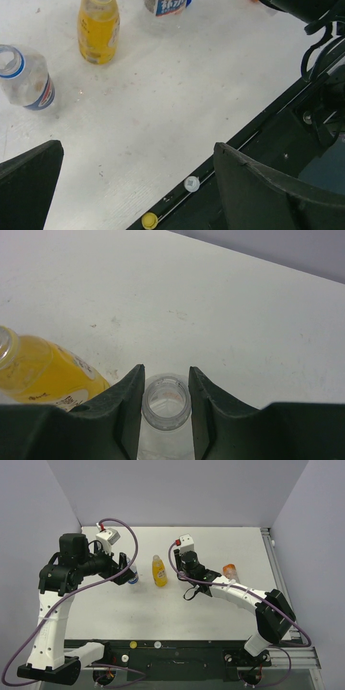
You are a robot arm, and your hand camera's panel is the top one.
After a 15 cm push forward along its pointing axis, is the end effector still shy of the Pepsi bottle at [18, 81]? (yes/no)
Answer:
no
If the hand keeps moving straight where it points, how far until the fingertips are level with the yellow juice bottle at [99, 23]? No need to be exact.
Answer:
~21 cm
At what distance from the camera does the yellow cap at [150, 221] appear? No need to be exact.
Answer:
~48 cm
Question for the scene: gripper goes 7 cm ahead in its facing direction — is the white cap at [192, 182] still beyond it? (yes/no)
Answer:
yes
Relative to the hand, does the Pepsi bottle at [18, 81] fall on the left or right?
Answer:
left
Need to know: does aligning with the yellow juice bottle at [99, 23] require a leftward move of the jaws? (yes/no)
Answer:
yes
